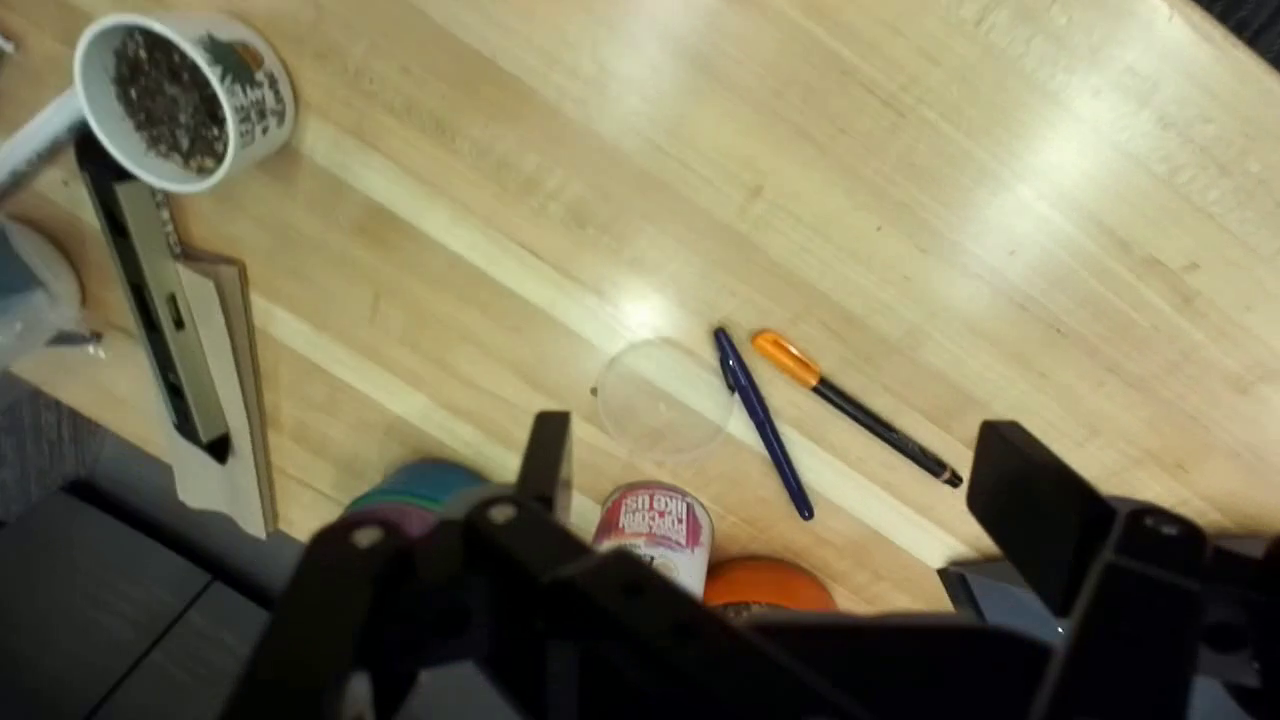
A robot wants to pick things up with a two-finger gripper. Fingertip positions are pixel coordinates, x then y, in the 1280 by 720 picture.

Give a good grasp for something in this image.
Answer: [[743, 431], [794, 417]]

